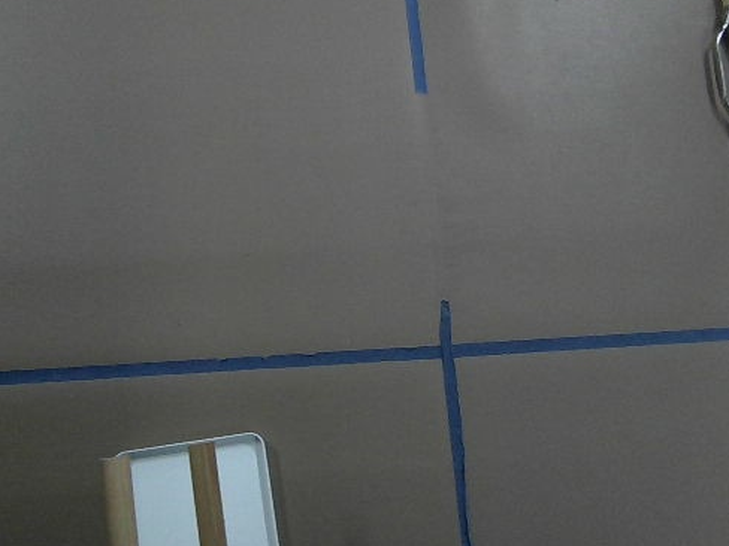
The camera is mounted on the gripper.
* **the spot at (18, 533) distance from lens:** 45.9 cm
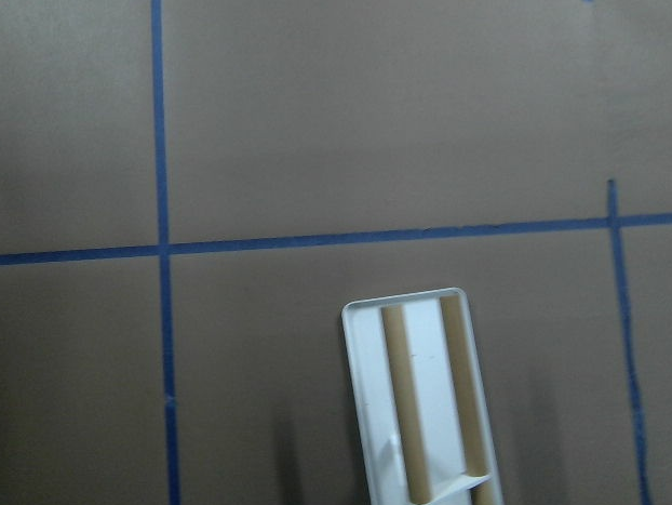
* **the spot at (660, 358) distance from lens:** 42.8 cm
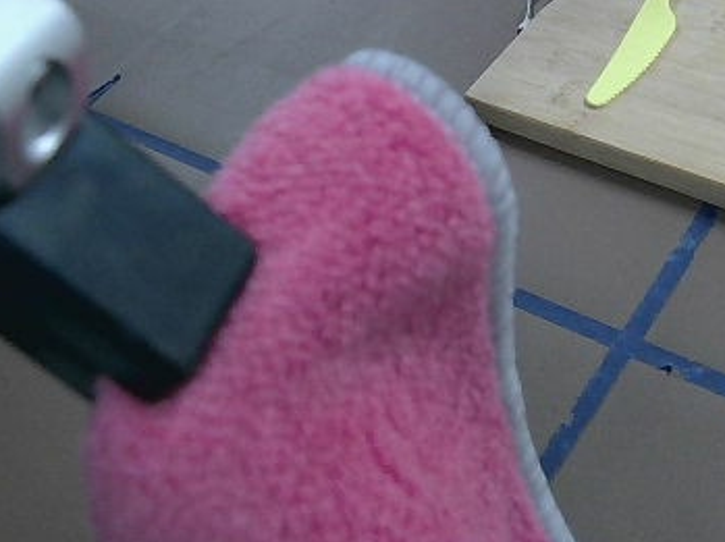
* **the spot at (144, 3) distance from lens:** 70.2 cm
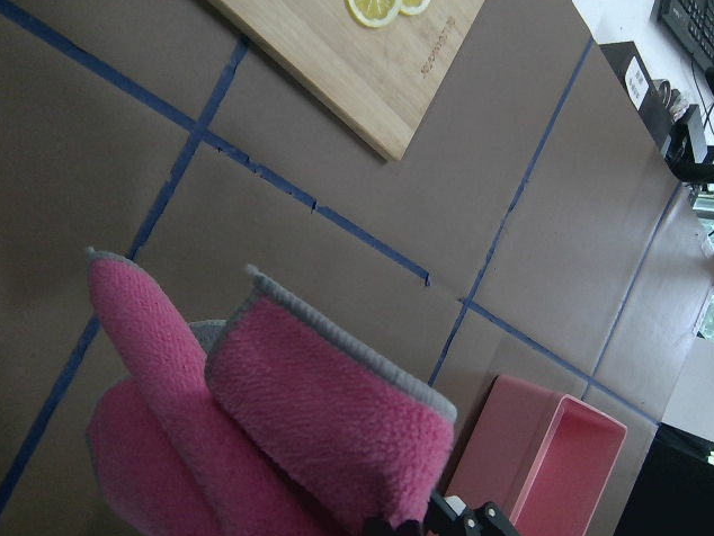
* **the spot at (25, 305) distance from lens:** 36.4 cm
